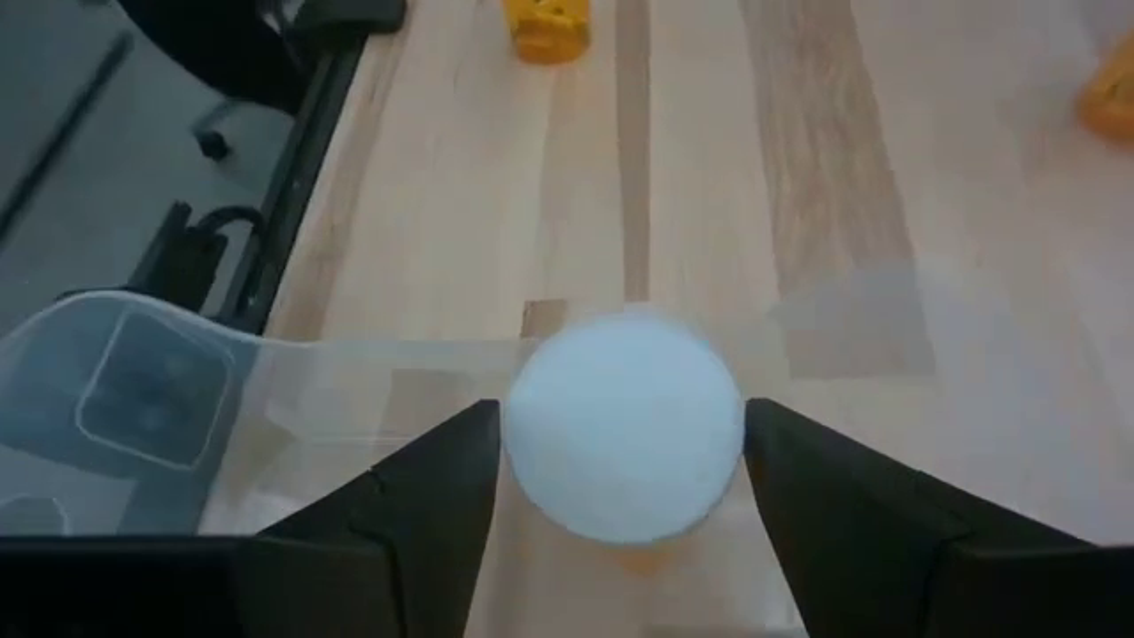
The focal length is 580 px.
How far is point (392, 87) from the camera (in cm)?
27.0
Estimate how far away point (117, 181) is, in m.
1.516
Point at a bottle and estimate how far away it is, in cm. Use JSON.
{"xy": [541, 38], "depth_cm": 26.0}
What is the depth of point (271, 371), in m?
0.203
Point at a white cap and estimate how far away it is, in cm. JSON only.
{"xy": [624, 406], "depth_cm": 10.7}
